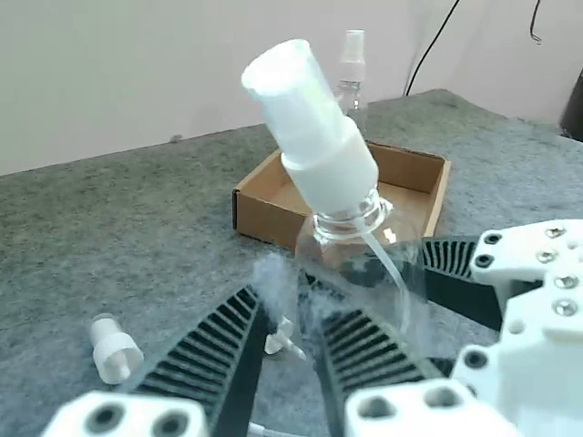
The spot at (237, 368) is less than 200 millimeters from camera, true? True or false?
True.
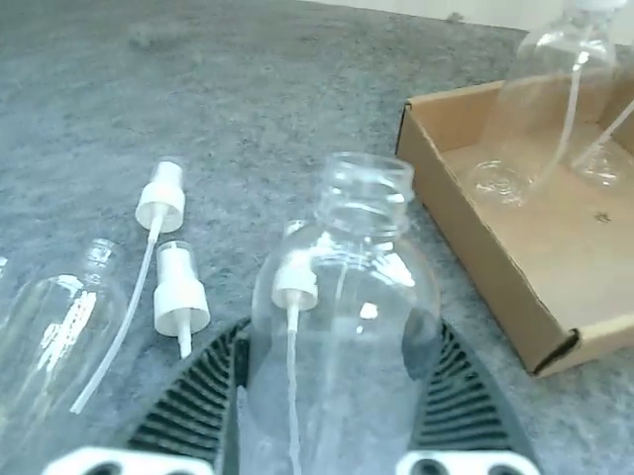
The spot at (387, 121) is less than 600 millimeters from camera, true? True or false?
True.
